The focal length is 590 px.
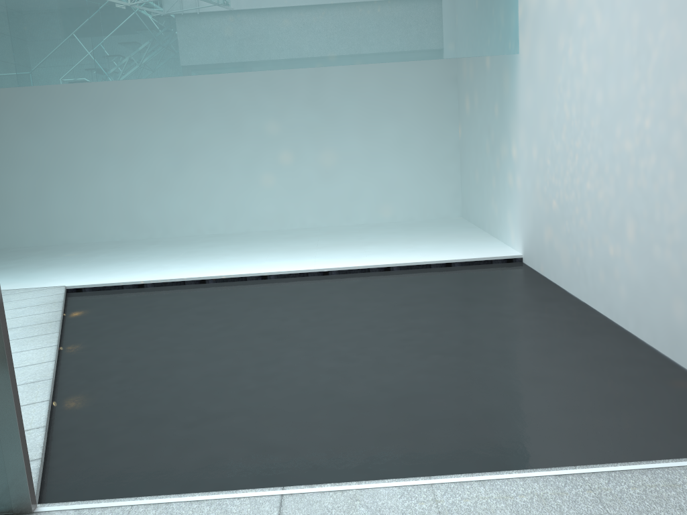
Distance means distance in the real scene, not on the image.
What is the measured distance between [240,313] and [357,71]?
3.84 m

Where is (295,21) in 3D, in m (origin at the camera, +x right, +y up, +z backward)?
(-0.36, 1.63, -4.49)

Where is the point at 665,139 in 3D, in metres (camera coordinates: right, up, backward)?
(1.43, 0.43, -2.64)

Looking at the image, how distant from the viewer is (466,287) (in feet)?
13.7

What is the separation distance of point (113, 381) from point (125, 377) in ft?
0.21

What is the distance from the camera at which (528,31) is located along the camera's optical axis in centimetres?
432

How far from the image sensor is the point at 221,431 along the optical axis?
2307mm

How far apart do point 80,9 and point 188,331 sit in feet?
8.67

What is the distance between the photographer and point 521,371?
268 cm

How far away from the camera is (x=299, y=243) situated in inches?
237

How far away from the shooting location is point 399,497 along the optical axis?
5.63 ft

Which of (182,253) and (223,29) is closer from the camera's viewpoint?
(223,29)

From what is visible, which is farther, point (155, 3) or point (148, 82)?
point (148, 82)

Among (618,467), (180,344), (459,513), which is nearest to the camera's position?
(459,513)

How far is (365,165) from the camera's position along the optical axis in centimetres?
696

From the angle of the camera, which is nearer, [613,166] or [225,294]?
[613,166]

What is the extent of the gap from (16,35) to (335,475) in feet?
13.7

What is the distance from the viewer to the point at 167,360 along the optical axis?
10.2ft

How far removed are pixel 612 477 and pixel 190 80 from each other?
20.2ft

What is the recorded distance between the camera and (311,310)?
12.7 ft

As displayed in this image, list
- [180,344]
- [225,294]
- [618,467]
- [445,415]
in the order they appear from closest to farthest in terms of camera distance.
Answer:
[618,467] → [445,415] → [180,344] → [225,294]

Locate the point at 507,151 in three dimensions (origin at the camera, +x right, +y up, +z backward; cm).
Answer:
(139, 73, -504)

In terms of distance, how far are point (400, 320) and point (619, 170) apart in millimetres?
1448
